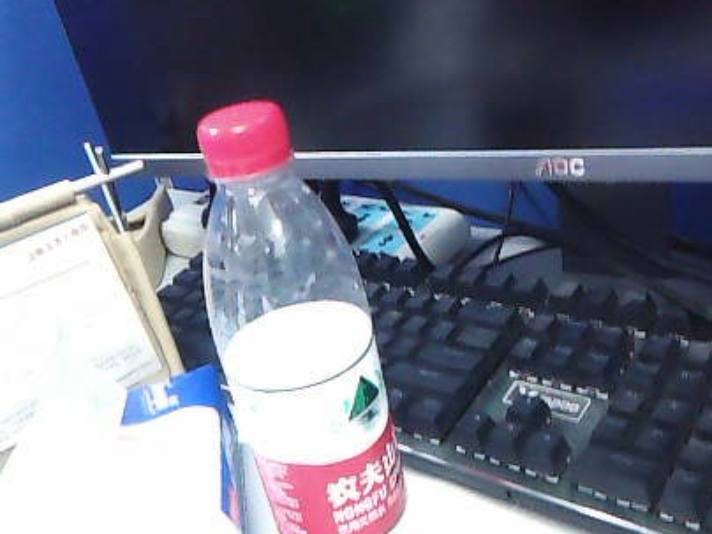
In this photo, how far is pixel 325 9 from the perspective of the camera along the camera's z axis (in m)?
0.414

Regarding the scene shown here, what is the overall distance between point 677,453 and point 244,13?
0.310 meters

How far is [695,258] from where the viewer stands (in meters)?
0.544

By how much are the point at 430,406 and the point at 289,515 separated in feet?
0.342

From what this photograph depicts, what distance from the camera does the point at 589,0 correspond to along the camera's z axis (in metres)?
0.350

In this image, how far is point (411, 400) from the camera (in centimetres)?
42.6

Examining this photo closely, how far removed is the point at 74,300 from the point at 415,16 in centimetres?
27.2

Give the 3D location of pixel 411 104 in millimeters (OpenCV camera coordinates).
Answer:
(29, -84, 419)

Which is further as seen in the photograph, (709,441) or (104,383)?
(104,383)

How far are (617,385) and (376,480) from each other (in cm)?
13.5

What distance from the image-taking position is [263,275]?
0.291m

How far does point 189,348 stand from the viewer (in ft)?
1.764

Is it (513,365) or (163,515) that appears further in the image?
(513,365)

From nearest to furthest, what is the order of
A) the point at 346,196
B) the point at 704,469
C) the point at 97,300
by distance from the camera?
the point at 704,469, the point at 97,300, the point at 346,196

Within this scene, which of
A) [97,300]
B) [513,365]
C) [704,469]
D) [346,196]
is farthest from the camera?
[346,196]

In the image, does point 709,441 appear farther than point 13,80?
No

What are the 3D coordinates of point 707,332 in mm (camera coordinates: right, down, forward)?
(173, 32, 401)

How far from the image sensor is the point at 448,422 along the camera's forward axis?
410 mm

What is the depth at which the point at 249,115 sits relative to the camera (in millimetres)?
284

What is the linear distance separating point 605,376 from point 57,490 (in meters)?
0.263

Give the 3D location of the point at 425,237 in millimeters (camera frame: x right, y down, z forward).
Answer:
(52, -22, 603)

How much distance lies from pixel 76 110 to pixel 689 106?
1.920 ft

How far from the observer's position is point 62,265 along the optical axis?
49.8 centimetres
